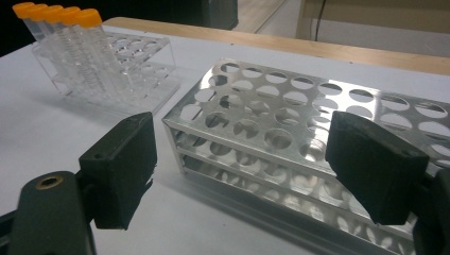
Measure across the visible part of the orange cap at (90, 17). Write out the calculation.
Physical size: about 2.1 cm
Edges: (77, 21), (99, 15)
Size in pixels = sqrt((99 - 77)^2 + (21 - 15)^2) = 23 px
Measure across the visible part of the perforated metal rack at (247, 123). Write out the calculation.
Physical size: about 11.4 cm
Edges: (281, 206), (330, 79)
Size in pixels = sqrt((330 - 281)^2 + (206 - 79)^2) = 136 px
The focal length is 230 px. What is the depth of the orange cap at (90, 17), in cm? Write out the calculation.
Distance = focal length * physical size / size in pixels = 230 * 2.1 / 23 = 21.0 cm
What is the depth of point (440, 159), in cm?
13.2
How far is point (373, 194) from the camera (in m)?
0.077
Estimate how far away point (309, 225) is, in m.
0.186
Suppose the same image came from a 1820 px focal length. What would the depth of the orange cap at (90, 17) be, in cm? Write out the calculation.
Distance = focal length * physical size / size in pixels = 1820 * 2.1 / 23 = 166.2 cm
